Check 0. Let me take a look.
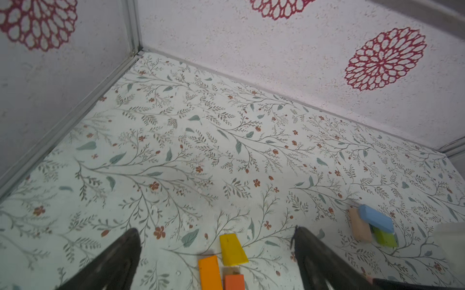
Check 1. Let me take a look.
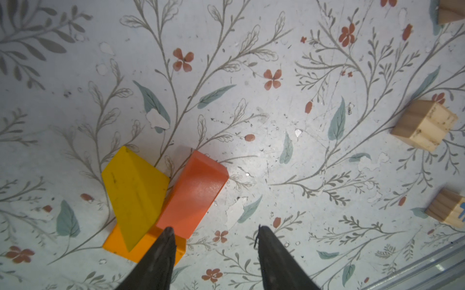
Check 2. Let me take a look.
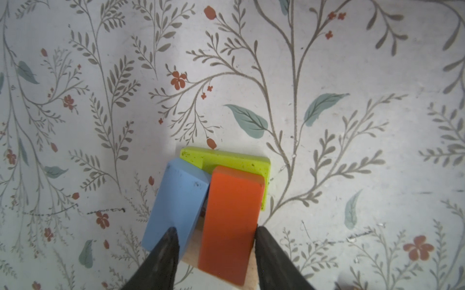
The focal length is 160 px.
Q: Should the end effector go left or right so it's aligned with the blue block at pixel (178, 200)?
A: left
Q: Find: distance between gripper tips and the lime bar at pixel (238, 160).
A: approximately 4 centimeters
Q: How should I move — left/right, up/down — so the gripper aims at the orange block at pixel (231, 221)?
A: 1 centimeter to the right; 1 centimeter up
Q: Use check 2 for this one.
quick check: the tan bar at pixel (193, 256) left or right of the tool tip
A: left
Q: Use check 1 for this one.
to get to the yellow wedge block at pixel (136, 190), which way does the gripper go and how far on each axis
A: 5 centimeters to the left; 2 centimeters up; 2 centimeters forward
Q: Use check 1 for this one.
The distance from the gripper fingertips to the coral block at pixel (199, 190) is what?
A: approximately 3 centimeters
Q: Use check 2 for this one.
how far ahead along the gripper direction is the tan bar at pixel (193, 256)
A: approximately 1 centimeter
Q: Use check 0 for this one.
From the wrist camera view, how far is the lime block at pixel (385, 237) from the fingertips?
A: approximately 44 centimeters
